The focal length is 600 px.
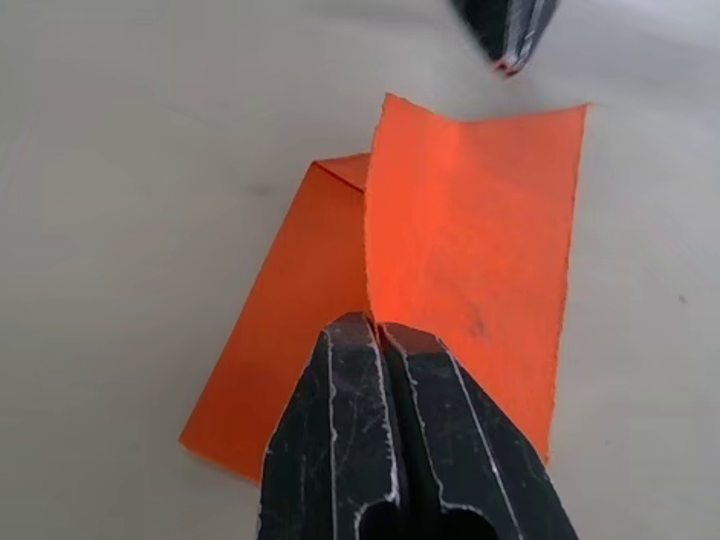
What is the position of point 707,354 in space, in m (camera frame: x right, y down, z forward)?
(0.089, 0.022, 0.157)

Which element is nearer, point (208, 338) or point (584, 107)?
point (208, 338)

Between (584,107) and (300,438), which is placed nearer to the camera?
(300,438)

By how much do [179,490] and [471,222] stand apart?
0.090 m

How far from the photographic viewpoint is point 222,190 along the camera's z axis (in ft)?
0.483

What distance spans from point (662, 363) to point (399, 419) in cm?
10.9

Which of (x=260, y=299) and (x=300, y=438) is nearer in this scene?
(x=300, y=438)

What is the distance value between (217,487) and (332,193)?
3.01 inches

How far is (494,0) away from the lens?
14.2cm

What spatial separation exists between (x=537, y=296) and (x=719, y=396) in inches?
2.08

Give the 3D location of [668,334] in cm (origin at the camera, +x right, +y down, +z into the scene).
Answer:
(8.0, 1.7, 15.8)

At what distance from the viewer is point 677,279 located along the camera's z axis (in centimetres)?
16.9

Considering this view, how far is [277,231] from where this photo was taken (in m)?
0.144

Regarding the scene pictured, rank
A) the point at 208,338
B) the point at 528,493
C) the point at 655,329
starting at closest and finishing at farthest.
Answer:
the point at 528,493, the point at 208,338, the point at 655,329

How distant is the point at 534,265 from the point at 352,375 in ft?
0.293

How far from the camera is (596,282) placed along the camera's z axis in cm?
16.0

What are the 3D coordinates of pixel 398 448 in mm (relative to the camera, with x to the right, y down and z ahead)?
(4, 19, 65)

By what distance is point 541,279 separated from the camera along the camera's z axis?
0.492ft

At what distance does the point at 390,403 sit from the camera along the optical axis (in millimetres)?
71

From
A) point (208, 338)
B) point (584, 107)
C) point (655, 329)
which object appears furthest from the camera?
point (584, 107)

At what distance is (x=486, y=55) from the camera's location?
14.5 centimetres

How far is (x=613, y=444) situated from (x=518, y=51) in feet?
0.304

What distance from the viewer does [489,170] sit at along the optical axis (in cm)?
16.6
